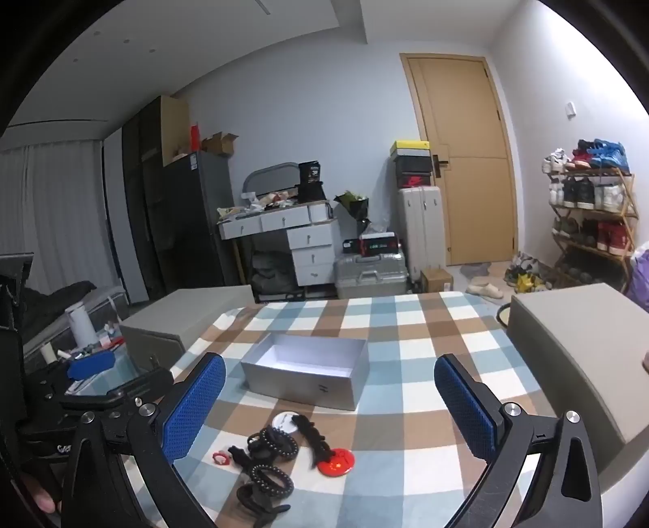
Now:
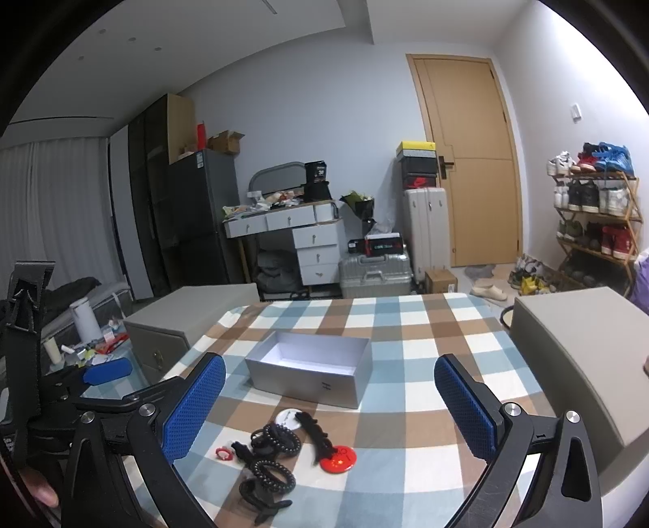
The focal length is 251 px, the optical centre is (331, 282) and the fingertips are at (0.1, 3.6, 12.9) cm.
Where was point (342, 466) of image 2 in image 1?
[340, 469]
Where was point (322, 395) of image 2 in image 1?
[319, 397]
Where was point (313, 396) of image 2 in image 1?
[310, 399]
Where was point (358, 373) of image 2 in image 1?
[355, 374]
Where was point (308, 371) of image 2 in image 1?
[305, 373]
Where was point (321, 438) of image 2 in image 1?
[318, 441]
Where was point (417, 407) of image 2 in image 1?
[416, 407]
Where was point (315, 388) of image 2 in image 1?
[312, 391]
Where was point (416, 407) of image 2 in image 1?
[414, 408]
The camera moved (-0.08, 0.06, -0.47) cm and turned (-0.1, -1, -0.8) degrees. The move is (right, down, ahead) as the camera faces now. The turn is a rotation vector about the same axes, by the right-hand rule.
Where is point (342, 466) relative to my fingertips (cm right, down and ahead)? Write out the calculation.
Same point in image 1: (340, 469)
Lens distortion: too large to triangulate
Depth by eye ~ 22.7 cm
Right of the camera ~ 1.2 cm
Down from the camera ~ 20.7 cm
Offset = (right, down, depth) - fingertips = (1.2, 20.7, 22.7) - (0.1, 3.6, 12.9) = (1.1, 17.1, 9.8) cm
If I closed now, would that point be between the fingertips? no
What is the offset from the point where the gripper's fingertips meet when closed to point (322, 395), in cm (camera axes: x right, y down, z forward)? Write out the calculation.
Same point in image 1: (319, 397)
Lens distortion: small
Without the rotation = (319, 397) rotated by (0.1, 1, 0.8) degrees = (322, 396)
Shift in y = 396 - 395 = 1 px, too small to triangulate
Depth by eye ~ 33.2 cm
Right of the camera ~ -1.4 cm
Down from the camera ~ 16.1 cm
Offset = (right, down, depth) - fingertips = (-1.4, 16.1, 33.2) - (0.1, 3.6, 12.9) = (-1.5, 12.5, 20.3) cm
If I closed now, would that point be between the fingertips? no
